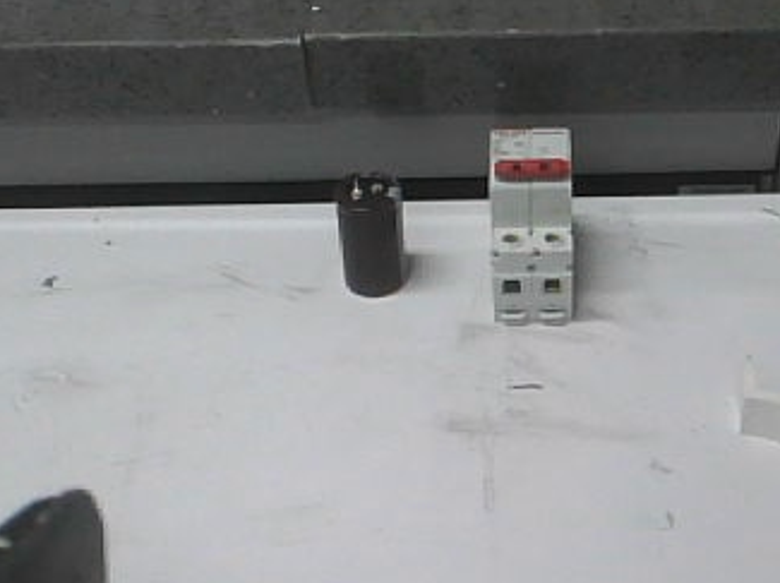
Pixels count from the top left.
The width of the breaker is 3.4 cm.
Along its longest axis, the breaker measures 8.3 cm.
